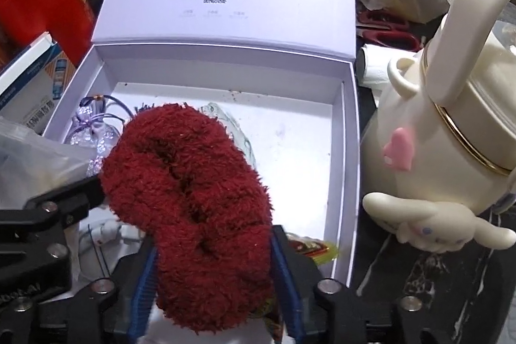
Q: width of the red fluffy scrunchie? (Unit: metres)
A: 0.049 m
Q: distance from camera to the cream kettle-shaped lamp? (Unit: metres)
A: 0.090 m
